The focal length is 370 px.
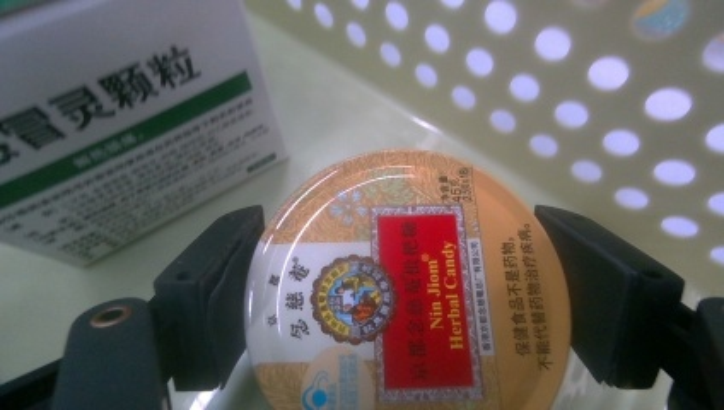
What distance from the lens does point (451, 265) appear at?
0.07 metres

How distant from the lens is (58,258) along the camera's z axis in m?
0.11

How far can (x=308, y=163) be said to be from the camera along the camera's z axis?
13.7cm

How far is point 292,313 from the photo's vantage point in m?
0.07

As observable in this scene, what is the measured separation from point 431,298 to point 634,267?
0.04 meters

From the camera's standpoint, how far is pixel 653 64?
0.08 metres

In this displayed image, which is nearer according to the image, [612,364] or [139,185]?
[612,364]

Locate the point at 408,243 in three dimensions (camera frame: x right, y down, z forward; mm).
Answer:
(9, 8, 75)

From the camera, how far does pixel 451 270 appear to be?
2.90 inches

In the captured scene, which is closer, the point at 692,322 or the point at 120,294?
the point at 692,322

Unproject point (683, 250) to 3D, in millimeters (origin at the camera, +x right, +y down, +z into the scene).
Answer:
(99, 14, 114)

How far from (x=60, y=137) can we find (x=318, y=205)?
5.6cm

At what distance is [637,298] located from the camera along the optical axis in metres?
0.07

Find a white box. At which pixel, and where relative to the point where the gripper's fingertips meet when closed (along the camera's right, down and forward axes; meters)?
(120, 128), offset (-0.064, -0.025, -0.030)

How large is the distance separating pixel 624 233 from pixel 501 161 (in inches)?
1.83

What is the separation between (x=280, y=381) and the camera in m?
0.07
